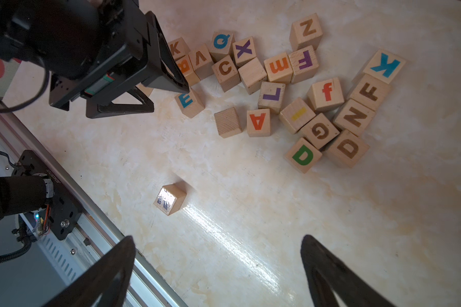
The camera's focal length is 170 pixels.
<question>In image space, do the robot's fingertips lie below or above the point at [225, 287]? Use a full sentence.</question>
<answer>The robot's fingertips appear above the point at [225, 287] in the picture.</answer>
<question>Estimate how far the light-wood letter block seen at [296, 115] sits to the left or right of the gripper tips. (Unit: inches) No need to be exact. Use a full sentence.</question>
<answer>The side offset from the fingertips to the light-wood letter block seen at [296, 115] works out to 4 in right.</answer>
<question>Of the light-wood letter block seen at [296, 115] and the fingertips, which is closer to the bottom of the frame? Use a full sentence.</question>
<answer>The fingertips are closer to the bottom edge than the light-wood letter block seen at [296, 115].</answer>
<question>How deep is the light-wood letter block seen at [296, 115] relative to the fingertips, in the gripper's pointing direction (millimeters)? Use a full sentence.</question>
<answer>Projected onto the approach axis, the distance from the fingertips to the light-wood letter block seen at [296, 115] comes to 142 mm.</answer>
